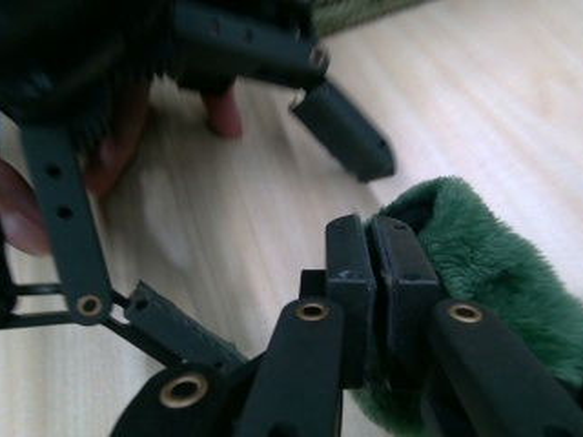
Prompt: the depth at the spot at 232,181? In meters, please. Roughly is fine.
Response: 0.17

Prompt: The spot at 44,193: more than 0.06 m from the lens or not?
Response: yes

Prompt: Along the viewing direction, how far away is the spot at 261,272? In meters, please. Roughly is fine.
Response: 0.15

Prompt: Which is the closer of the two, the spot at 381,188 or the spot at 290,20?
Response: spot at 290,20

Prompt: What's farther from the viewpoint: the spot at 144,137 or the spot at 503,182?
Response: spot at 144,137

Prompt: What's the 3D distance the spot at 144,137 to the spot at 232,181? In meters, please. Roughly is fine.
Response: 0.06

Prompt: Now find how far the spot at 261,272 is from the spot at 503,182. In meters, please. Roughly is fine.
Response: 0.10

